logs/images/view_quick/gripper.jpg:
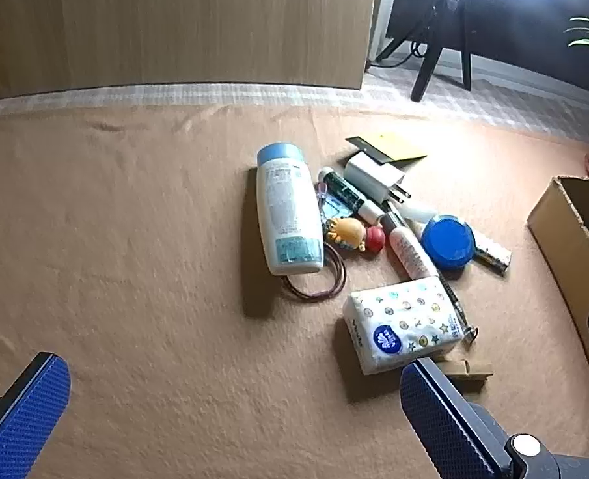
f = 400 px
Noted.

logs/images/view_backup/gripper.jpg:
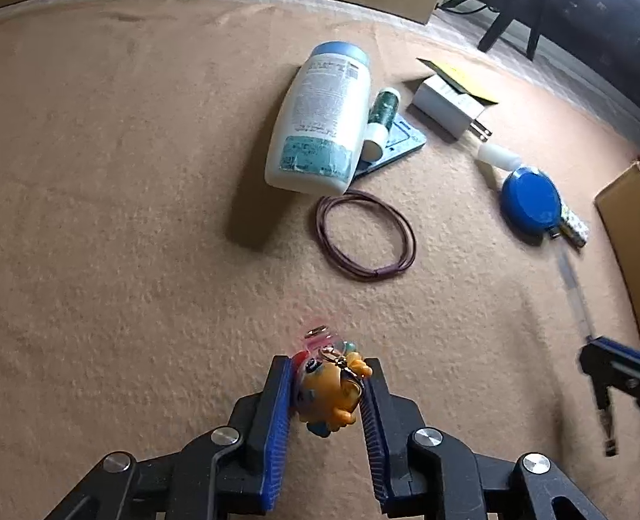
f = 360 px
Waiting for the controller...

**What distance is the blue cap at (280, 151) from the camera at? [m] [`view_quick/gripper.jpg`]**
0.351 metres.

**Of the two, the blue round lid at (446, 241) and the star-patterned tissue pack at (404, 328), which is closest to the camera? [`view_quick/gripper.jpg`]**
The star-patterned tissue pack.

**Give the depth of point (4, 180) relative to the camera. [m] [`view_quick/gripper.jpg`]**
0.322 metres.

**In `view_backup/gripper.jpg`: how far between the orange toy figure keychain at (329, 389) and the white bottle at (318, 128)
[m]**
0.118 metres.

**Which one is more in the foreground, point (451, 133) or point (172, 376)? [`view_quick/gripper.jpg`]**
Point (172, 376).

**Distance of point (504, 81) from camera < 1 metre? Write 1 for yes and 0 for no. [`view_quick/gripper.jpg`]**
1

